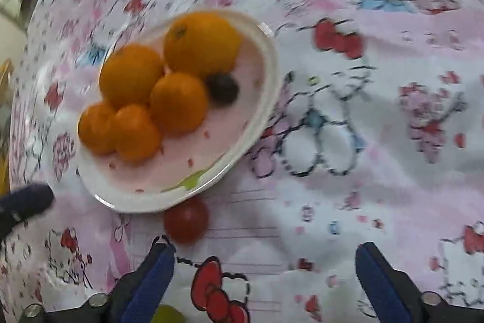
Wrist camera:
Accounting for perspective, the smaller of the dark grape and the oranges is the dark grape.
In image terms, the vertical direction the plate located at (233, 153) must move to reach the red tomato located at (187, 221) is down.
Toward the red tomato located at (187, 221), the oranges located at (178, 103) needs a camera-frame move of 1.1 cm to the right, 7.9 cm down and 1.1 cm back.
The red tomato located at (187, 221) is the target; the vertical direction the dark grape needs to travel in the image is down.
